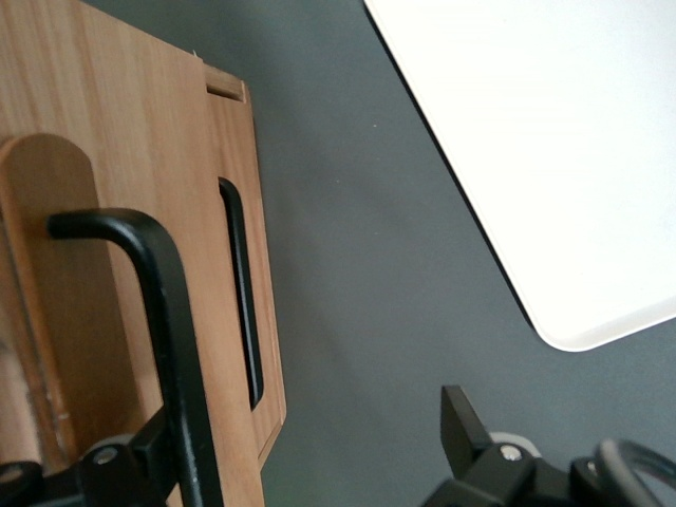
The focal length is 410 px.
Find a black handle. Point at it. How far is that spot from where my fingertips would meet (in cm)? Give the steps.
Where the fingertips would meet: at (317, 394), depth ≈ 15.5 cm
Black handle: at (228, 190), depth ≈ 25.4 cm
Ahead = object depth - fingertip depth = 25.4 - 15.5 = 9.9 cm
Right of the fingertips ≈ -6.2 cm
Down from the fingertips ≈ -9.3 cm
Straight-line distance = √(ahead² + right² + down²) = √(9.9² + (-6.2)² + (-9.3)²) = 14.9 cm
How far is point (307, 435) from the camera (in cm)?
44.7
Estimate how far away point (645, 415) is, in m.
0.372
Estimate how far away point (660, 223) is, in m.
0.330
